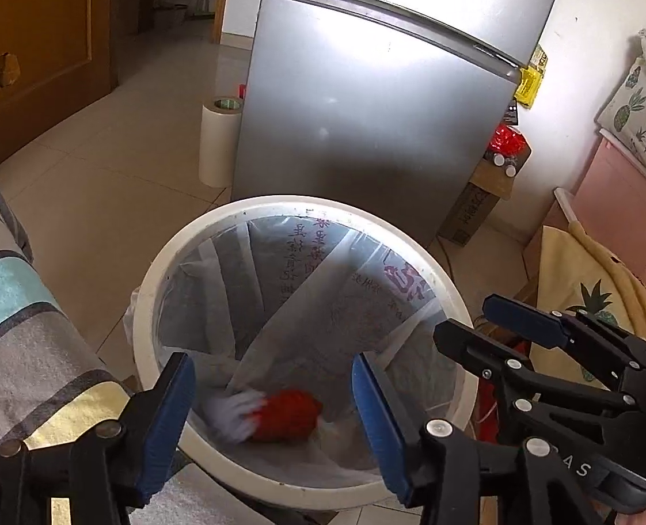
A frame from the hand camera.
Is the distance from the camera to the silver fridge at <396, 55> greater than the distance to point <230, 19>? Yes or no? -> No.
If you measured from the camera, would point <432, 430> or the white trash bin at <160, 303> be closer? -> Point <432, 430>.
Which one is farther, camera-wise: the paper roll at <219, 141> or the red plastic bag at <288, 415>? -> The paper roll.
So how far away from us is point <509, 165> in this picture (centimeters)? -> 87.7 cm.
What distance is point <174, 333> from the camera at (centimeters)? -> 24.3 cm.
